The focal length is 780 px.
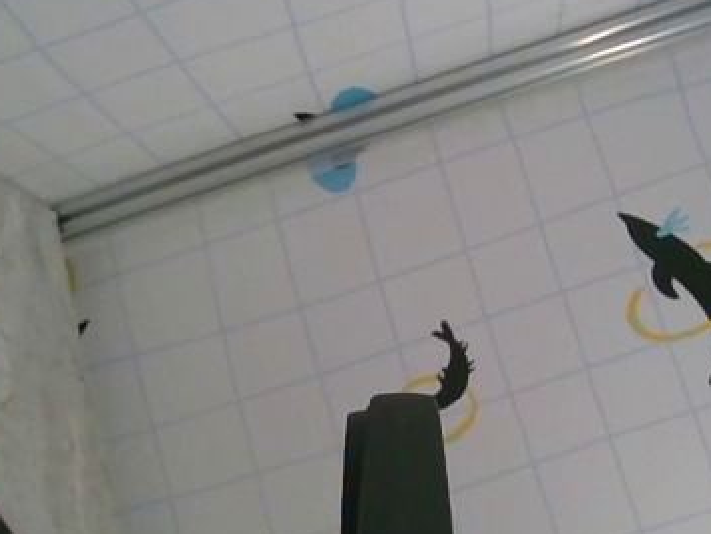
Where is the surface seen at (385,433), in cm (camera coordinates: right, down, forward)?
(0.4, 2.2, 10.3)

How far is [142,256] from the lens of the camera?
2.649 feet

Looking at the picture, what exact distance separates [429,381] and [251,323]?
18.4 cm

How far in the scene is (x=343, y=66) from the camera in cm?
71.3

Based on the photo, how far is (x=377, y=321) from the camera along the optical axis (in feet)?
2.46

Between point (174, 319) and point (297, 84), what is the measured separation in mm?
260

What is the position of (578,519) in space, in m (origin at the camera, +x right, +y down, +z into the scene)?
(0.200, 0.226, 0.678)

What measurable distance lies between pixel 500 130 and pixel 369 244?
17.1 cm

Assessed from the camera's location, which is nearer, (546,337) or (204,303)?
(546,337)

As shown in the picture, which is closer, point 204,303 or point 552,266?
point 552,266

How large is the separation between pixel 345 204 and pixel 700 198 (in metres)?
0.34

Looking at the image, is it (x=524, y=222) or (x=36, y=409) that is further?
(x=524, y=222)

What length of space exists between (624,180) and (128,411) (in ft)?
1.75

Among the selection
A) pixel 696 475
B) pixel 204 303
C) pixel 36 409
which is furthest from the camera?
pixel 204 303

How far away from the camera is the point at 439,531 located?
3.33 inches

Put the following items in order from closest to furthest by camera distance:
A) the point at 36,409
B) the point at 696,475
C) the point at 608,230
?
the point at 36,409 < the point at 696,475 < the point at 608,230

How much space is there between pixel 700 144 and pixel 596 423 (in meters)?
0.28

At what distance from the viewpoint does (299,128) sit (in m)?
0.78

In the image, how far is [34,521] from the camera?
55.8 centimetres

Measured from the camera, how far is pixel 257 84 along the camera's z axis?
703 millimetres

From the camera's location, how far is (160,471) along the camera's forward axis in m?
0.75

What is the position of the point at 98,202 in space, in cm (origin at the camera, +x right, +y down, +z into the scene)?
(-25.7, -6.4, 79.7)

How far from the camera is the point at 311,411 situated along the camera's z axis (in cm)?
74.1
